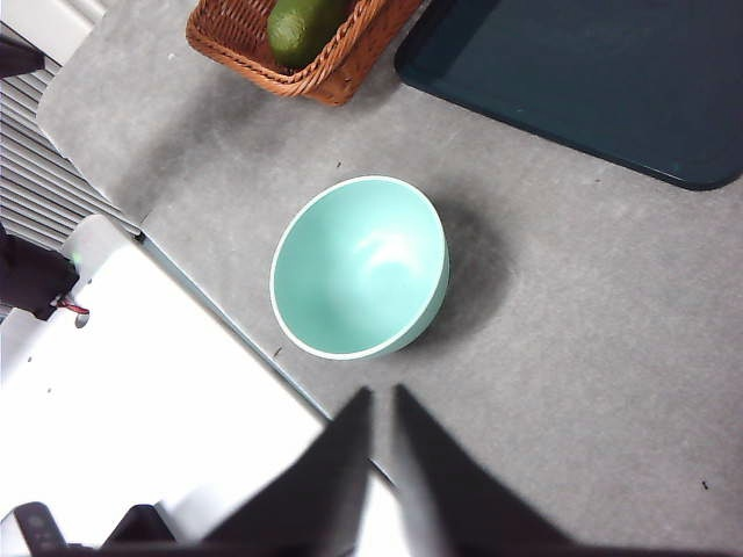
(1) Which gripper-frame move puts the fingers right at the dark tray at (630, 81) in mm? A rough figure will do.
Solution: Move the gripper 162 millimetres right, 67 millimetres up and 259 millimetres forward.
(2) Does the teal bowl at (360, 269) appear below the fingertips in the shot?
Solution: No.
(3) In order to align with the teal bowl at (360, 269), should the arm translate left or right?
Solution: Left, judging by the image.
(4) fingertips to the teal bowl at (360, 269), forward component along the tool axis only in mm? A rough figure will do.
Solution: Still 250 millimetres.
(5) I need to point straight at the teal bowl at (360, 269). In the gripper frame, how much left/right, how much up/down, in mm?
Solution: The alignment correction needed for the teal bowl at (360, 269) in the gripper's own frame is 15 millimetres left and 60 millimetres down.
